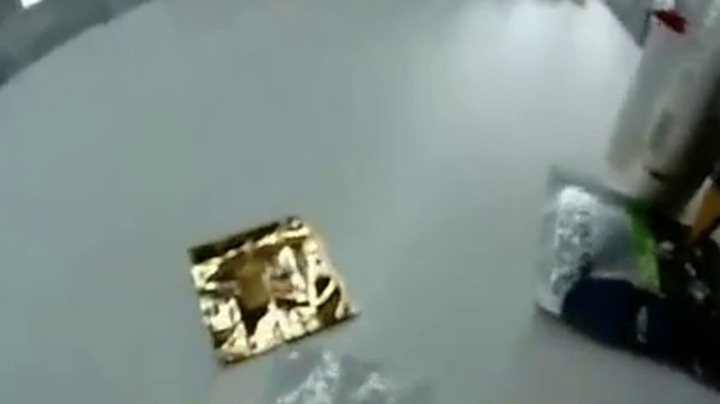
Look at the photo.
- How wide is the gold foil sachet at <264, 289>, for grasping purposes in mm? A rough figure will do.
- 63 millimetres wide.
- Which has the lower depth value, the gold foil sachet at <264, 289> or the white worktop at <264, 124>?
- The gold foil sachet is nearer the lens.
